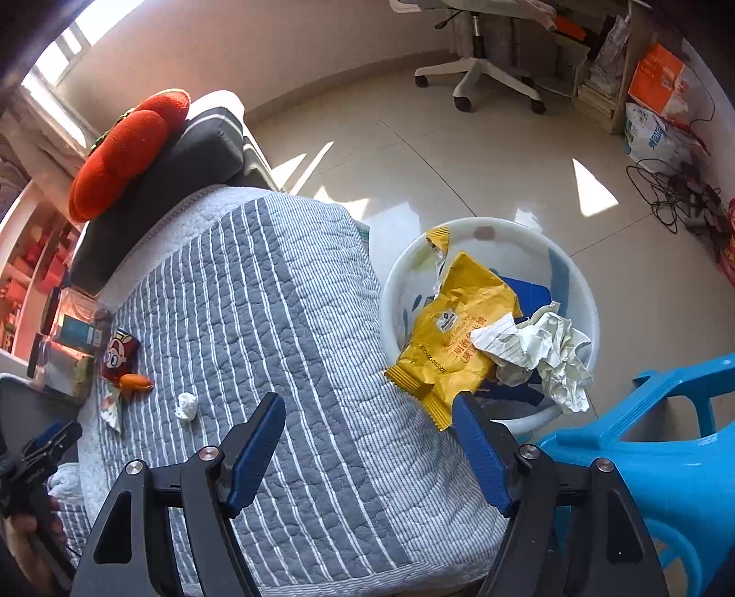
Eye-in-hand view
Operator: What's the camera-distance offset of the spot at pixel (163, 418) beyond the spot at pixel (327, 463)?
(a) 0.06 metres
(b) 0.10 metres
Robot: a
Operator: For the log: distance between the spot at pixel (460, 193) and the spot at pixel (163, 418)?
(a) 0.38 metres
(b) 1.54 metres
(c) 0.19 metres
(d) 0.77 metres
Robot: d
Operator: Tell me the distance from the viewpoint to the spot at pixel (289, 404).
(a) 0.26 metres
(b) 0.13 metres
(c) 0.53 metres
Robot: a
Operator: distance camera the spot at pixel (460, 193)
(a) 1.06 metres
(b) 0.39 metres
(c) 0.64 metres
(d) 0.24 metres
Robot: c
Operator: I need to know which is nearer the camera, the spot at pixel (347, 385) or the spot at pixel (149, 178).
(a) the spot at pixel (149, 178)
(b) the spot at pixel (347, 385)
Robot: b
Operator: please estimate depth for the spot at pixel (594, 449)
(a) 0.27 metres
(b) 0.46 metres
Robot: a
